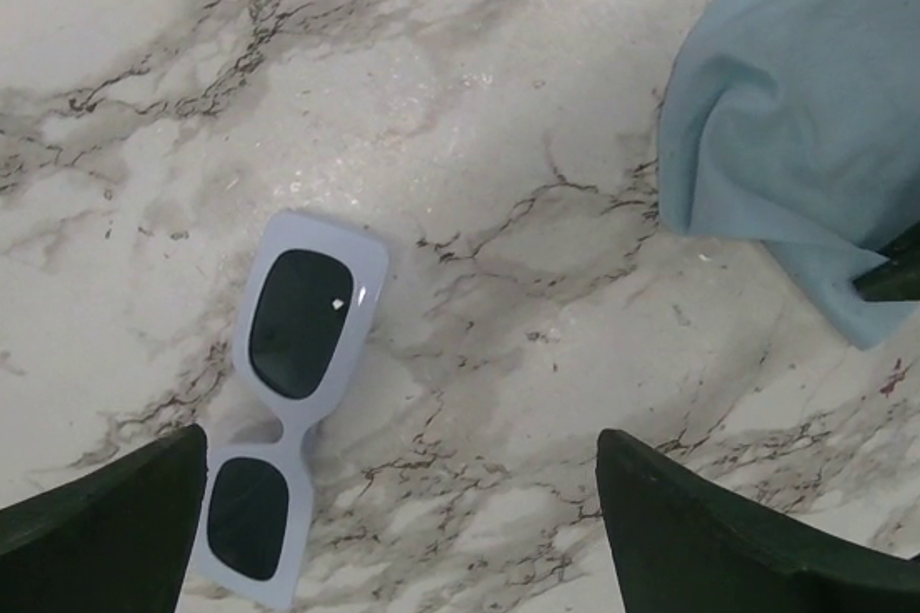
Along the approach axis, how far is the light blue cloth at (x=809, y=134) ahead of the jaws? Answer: approx. 12.0 cm
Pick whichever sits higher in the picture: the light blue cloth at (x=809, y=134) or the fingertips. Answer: the light blue cloth at (x=809, y=134)
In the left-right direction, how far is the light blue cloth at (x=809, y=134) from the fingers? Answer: right by 13.6 cm
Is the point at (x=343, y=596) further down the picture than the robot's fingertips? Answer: yes
